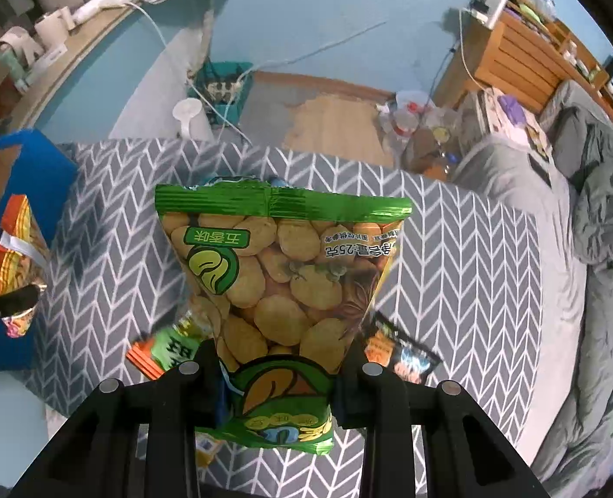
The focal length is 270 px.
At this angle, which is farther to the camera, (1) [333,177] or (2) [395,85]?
(2) [395,85]

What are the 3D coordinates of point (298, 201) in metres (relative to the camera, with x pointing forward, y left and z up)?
(0.080, 0.002, 0.014)

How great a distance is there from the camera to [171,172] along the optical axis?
0.28 metres

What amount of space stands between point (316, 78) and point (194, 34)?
0.66 m

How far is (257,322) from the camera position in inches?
2.81

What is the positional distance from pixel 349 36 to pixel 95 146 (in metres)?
1.15

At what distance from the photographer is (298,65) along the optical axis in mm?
1120

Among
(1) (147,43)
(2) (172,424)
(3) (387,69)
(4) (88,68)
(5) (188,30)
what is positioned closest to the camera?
(2) (172,424)

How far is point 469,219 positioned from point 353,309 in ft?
1.01

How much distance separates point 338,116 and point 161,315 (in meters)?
1.24

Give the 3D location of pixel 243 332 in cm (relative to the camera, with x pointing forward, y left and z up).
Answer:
(7.1, 1.7, -2.3)

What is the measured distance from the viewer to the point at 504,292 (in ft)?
0.92

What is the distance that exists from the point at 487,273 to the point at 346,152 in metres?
0.98

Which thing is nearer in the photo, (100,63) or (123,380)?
(123,380)

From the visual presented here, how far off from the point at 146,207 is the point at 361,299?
0.942 feet

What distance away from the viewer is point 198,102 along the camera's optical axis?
2.841 feet

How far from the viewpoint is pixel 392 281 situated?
0.27 m

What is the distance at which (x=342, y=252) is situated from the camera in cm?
7.7

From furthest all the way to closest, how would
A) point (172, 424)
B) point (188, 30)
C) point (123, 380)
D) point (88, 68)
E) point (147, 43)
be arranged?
point (188, 30), point (147, 43), point (88, 68), point (123, 380), point (172, 424)

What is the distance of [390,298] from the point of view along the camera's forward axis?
0.27 meters

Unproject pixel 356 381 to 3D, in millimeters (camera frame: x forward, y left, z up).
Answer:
(75, -16, -41)

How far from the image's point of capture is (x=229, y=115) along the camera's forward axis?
41.73 inches

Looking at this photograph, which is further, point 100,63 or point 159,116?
point 159,116
